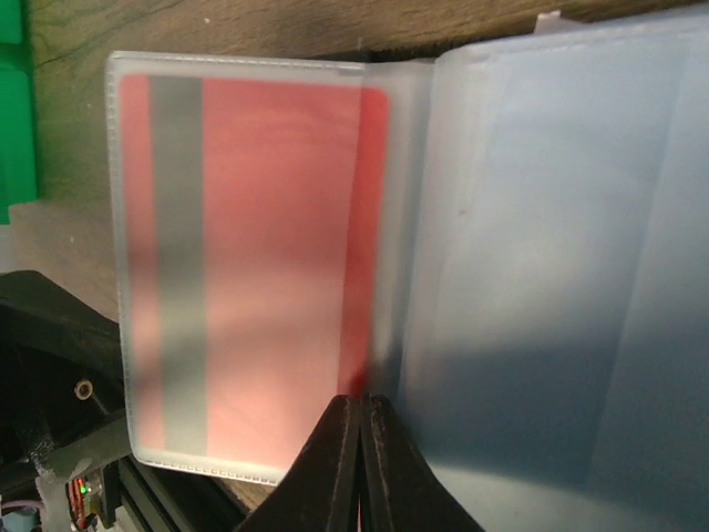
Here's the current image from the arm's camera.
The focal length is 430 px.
- Estimate the distance between the camera and the spot at pixel [238, 441].
- 105 mm.
- How far off is the reddish credit card @ [278, 276] from whoever took this picture?
- 93 mm.
- Determine whether the spot at pixel [194, 84] is located at a distance greater than 200 mm from the camera. Answer yes or no.
- No.
- Where along the depth axis is the spot at pixel [360, 81], counting from the camera?
- 79 mm.
- In three-dimensional space, how far apart are the reddish credit card @ [278, 276] and the spot at pixel [360, 81]?
- 42 mm.
- depth of the spot at pixel [407, 133]
- 76 mm.
